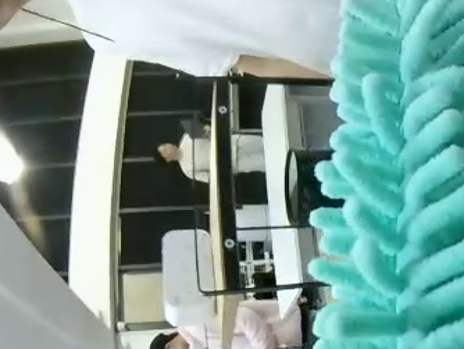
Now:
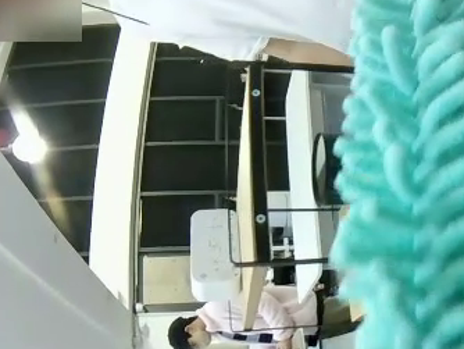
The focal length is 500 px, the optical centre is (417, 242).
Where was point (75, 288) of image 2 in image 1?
[58, 310]
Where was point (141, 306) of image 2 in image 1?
[122, 324]
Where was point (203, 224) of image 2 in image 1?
[176, 246]
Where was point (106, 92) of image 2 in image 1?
[82, 109]
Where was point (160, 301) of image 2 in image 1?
[141, 319]
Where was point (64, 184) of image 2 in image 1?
[41, 202]
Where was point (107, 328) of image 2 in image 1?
[89, 348]
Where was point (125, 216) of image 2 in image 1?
[105, 233]
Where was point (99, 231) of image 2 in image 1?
[78, 250]
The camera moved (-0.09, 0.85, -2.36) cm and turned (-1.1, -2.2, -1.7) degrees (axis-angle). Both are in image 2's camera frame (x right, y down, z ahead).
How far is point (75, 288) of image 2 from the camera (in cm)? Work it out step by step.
Match in image 1: (58, 310)
Lens distortion: too large to triangulate
Depth ≈ 356.5 cm
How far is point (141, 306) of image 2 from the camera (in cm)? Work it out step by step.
Match in image 1: (122, 324)
Lens distortion: too large to triangulate
Depth ≈ 520.7 cm
